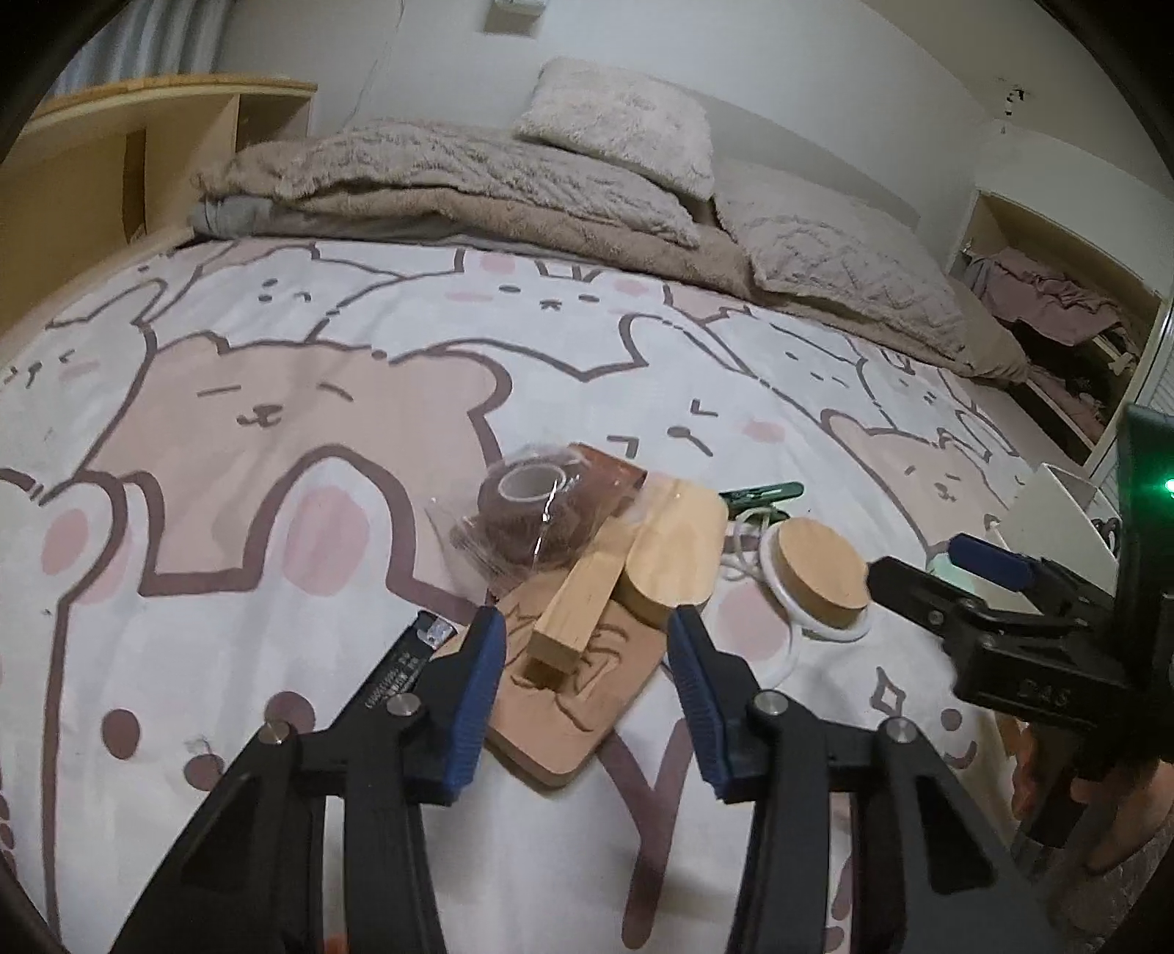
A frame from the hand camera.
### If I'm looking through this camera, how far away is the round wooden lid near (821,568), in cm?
about 20.8 centimeters

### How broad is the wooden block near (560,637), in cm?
about 1.7 centimeters

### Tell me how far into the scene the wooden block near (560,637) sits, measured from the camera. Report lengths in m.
about 0.137 meters

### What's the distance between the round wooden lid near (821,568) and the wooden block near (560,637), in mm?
about 149 millimeters

